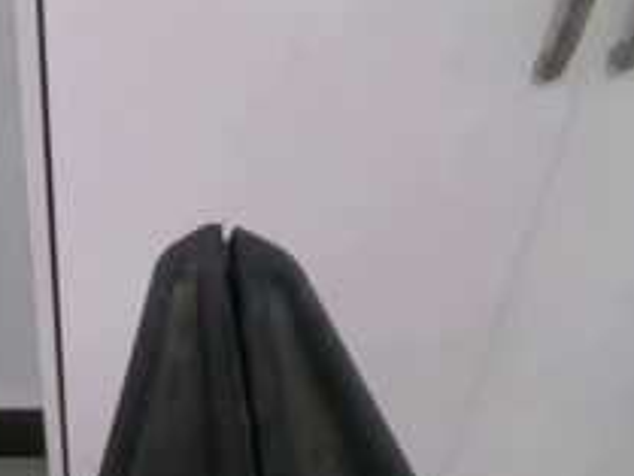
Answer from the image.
Pixel <98, 398> is less than 73 centimeters from camera, true?
Yes
Pixel <383, 156> is less than 20 centimeters from camera, true?
No
Pixel <505, 128> is less than 110 centimeters from camera, true?
Yes
Pixel <265, 19> is less than 28 centimeters from camera, true?
No
Pixel <280, 150> is less than 90 centimeters from camera, true?
Yes
Pixel <429, 43> is less than 30 centimeters from camera, true?
No
If I'm looking through this camera, how far away is pixel <141, 195>?
48.6 centimeters
